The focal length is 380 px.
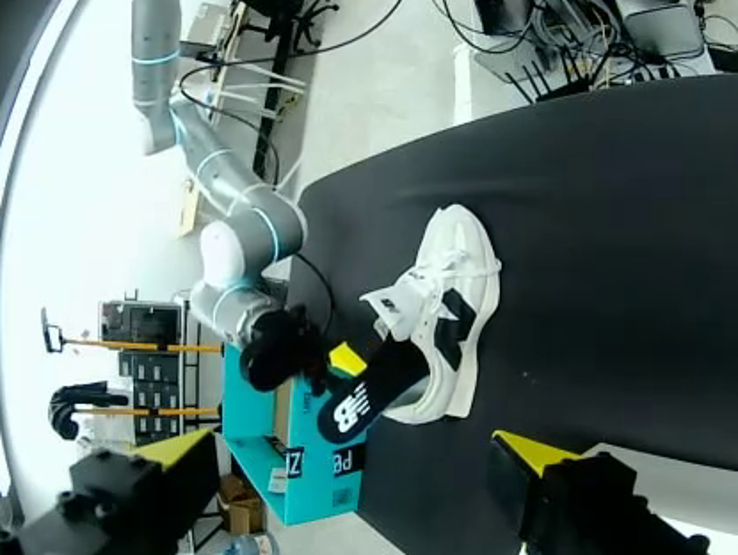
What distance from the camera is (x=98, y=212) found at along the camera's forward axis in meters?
2.56

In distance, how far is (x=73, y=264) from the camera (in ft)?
8.00

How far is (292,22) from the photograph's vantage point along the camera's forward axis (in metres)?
2.97

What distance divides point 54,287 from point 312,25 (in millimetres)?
3342

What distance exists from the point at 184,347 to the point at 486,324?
7.956 feet

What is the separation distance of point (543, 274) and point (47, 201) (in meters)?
3.51

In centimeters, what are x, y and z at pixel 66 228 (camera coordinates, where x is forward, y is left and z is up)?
(238.3, 252.5, 47.3)

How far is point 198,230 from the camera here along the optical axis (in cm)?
310.9

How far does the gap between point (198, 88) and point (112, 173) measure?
1.11m

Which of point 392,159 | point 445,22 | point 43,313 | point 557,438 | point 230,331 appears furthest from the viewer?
point 43,313

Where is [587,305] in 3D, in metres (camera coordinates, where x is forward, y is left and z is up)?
(0.361, -0.240, -0.026)

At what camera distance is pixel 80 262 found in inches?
97.62

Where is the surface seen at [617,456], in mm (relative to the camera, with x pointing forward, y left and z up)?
(281, -252, -171)

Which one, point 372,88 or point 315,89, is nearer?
point 372,88

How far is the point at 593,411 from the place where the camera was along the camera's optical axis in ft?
1.10

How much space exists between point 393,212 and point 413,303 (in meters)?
0.27

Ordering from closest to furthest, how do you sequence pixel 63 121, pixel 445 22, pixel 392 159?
pixel 392 159 < pixel 445 22 < pixel 63 121

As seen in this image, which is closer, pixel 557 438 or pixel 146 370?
pixel 557 438

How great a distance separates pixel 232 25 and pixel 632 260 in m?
3.70

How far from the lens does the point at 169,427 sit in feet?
8.43

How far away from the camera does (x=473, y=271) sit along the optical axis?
439 millimetres

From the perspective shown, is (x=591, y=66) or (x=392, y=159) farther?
(x=591, y=66)

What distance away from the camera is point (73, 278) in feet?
8.01
